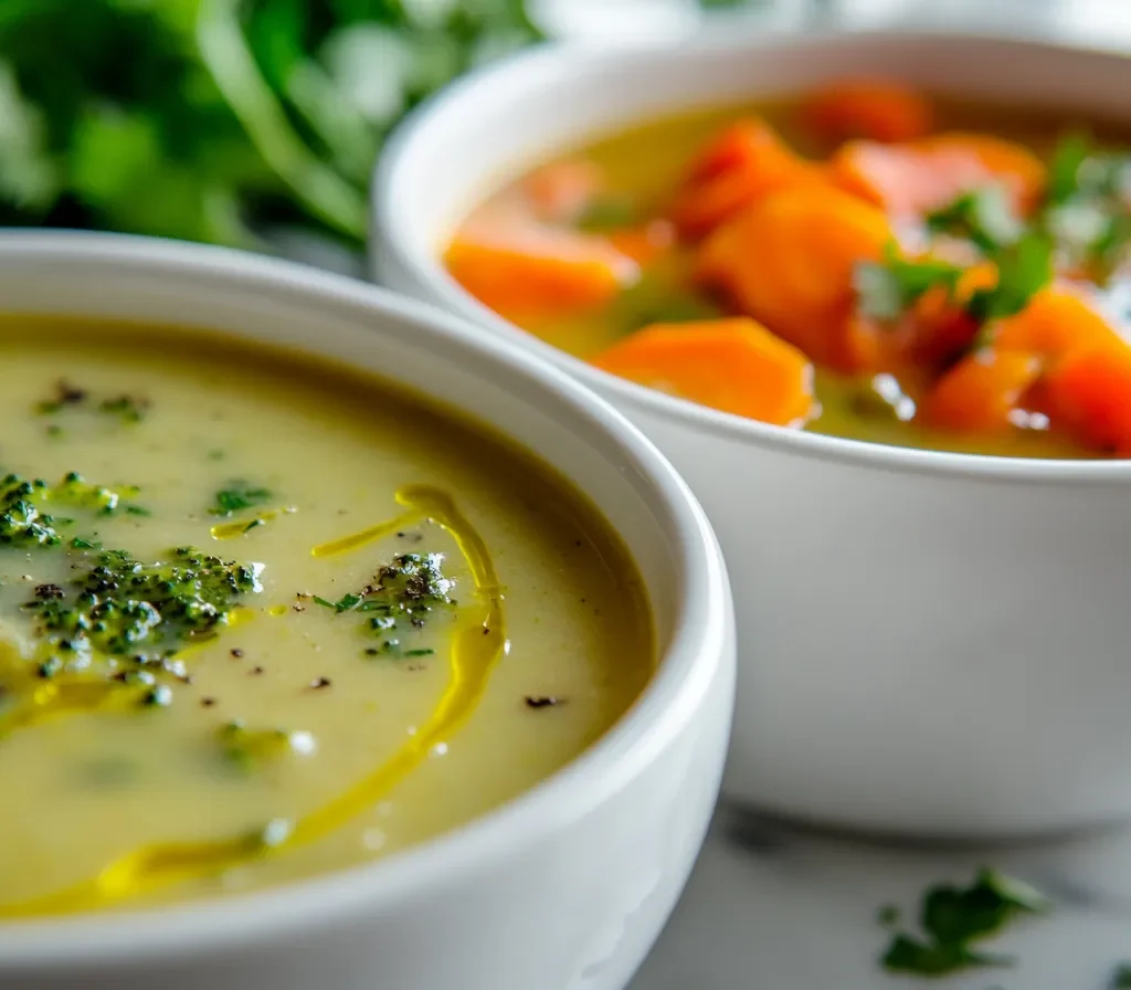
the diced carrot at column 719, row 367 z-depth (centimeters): 27
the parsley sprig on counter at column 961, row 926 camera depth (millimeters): 239
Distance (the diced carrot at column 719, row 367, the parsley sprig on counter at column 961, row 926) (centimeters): 7
